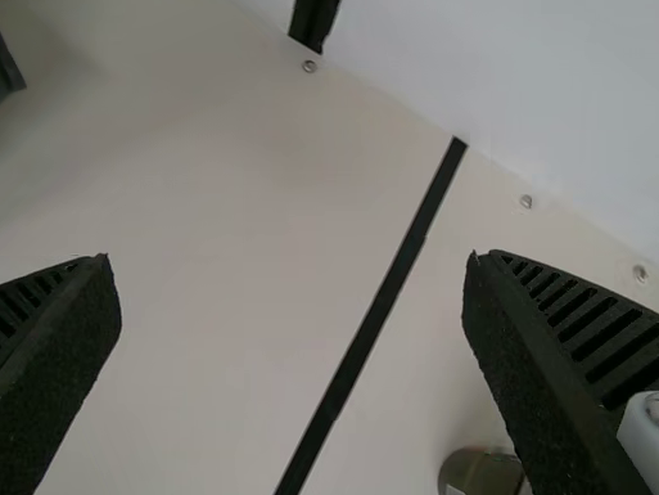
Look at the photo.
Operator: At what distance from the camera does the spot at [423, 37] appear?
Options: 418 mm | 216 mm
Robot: 418 mm
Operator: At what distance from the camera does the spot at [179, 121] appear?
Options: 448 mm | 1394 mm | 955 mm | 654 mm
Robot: 448 mm
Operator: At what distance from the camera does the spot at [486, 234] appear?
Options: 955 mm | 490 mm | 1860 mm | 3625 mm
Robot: 490 mm
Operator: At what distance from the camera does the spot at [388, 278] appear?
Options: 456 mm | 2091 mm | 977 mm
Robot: 456 mm
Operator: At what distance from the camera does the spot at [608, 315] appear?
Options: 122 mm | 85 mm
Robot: 85 mm
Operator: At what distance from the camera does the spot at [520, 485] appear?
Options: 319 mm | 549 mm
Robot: 319 mm
